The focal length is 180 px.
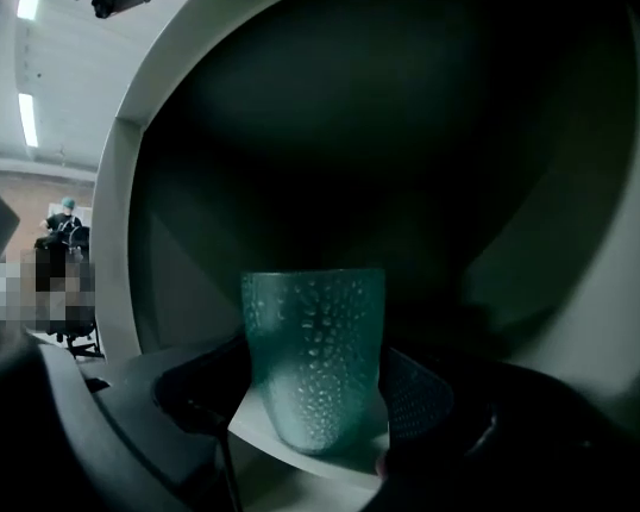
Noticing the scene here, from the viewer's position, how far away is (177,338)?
0.115m

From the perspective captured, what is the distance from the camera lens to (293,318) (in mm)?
67

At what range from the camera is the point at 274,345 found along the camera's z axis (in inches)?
2.80

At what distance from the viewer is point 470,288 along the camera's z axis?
227 mm

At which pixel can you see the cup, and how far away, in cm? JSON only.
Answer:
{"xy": [314, 351], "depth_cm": 6.9}

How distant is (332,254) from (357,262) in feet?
0.204

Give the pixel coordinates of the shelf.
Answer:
(289, 506)

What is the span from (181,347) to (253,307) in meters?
0.107

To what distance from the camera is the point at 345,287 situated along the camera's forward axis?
0.069 m

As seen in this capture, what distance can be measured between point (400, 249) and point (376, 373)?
316 millimetres

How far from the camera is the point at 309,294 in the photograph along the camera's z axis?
0.066 metres

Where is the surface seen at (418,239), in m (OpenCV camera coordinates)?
(0.199, -0.031, 0.339)

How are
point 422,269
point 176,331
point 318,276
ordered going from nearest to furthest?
1. point 318,276
2. point 176,331
3. point 422,269

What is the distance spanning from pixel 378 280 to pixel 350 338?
29 millimetres

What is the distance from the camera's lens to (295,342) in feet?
0.225

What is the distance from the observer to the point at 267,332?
0.236 feet

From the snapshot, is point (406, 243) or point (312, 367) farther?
point (406, 243)

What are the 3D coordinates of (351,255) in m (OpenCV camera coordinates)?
(0.071, -0.001, 0.400)
